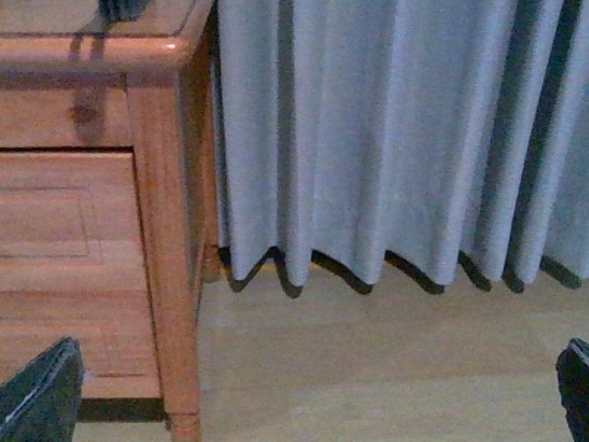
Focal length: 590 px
**Question:** In terms of distance to the camera, which is greater: the spot at (212,198) or the spot at (55,142)?
**Answer:** the spot at (212,198)

